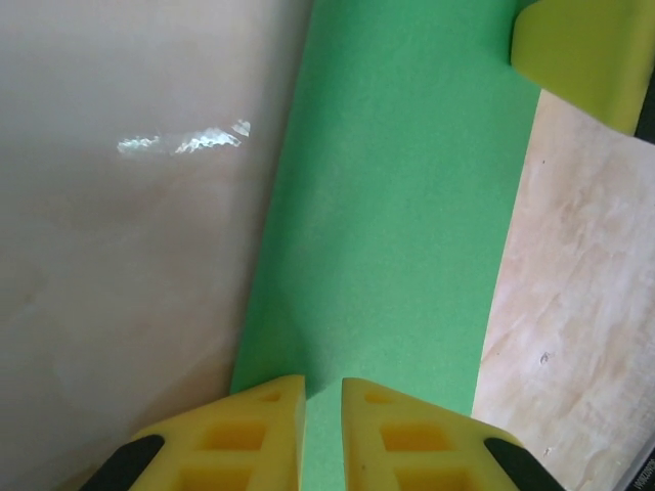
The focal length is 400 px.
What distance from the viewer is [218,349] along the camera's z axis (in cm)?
7.9

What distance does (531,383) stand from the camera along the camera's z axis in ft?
0.58

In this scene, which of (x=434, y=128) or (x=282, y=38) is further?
(x=434, y=128)

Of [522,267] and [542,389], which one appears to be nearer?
[522,267]

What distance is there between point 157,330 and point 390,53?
2.84 inches

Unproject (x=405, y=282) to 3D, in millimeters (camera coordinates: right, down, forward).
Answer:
(22, 9, 106)

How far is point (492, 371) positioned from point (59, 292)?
0.472 ft

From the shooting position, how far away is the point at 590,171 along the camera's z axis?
0.516 feet

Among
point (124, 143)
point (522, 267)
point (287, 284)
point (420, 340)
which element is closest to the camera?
point (124, 143)

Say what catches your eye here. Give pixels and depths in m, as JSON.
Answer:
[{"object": "paper", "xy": [399, 205], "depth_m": 0.098}]

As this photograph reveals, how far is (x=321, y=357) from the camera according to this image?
9.4 centimetres

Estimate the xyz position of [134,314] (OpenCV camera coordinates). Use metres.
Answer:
(-0.031, 0.011, 0.067)

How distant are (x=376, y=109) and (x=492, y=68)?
42 mm

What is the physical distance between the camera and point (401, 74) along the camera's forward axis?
0.09m

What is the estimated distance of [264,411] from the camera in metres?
0.07

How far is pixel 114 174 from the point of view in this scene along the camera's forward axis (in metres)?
0.06

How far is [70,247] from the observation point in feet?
0.20

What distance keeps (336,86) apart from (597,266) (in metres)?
0.17
